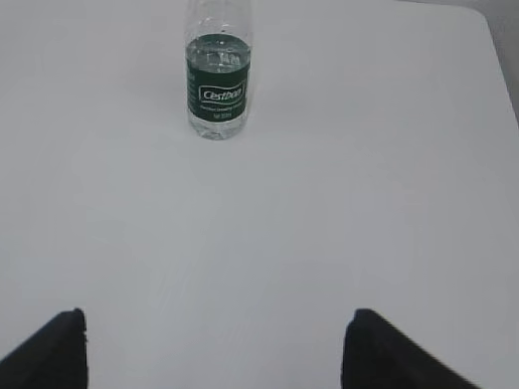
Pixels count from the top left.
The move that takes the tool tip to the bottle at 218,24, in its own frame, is 11 millimeters to the right, 53 millimeters up and 335 millimeters forward.
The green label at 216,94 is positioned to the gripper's right.
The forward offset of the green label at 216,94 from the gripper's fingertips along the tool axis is 352 millimeters.
